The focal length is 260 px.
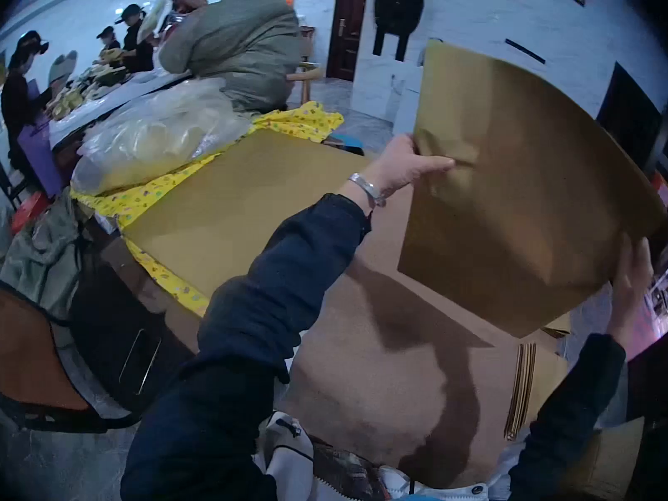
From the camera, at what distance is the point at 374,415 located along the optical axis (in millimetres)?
410

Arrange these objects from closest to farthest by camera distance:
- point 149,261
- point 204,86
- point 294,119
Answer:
point 149,261 < point 204,86 < point 294,119

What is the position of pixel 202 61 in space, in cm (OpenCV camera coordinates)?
(-55.7, -81.5, 76.9)

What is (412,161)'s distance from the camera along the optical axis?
29.7cm

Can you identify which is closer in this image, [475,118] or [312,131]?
[475,118]

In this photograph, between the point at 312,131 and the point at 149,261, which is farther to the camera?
the point at 312,131

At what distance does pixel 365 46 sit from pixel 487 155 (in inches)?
110.73

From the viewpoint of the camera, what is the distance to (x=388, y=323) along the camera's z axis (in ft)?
1.805

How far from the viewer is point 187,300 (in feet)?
1.437

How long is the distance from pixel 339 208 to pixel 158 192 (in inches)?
26.42

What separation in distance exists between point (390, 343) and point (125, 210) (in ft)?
2.598

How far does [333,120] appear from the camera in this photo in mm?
1041

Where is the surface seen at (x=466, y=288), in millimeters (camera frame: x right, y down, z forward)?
(255, 73, 444)

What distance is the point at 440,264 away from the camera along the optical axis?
0.452 metres

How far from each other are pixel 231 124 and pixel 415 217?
0.814 m

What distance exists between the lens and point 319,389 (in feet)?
1.411

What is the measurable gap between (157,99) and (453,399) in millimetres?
1158

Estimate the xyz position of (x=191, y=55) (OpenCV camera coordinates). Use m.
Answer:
(-0.602, -0.842, 0.729)

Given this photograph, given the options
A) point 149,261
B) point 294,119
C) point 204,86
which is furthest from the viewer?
point 294,119

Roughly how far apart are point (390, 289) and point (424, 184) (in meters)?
0.327

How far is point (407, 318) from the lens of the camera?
0.567 metres

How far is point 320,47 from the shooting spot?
3.404 meters
